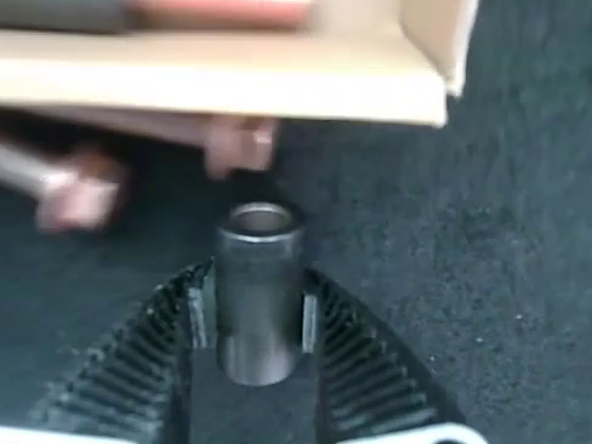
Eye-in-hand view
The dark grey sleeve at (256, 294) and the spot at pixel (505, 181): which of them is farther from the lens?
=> the spot at pixel (505, 181)
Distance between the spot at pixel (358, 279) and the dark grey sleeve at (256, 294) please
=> 43 mm
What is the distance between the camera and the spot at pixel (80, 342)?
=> 167 mm
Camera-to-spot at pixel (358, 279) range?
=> 149 mm
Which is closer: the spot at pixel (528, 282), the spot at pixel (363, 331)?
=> the spot at pixel (363, 331)
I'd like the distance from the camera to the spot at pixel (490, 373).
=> 156 mm
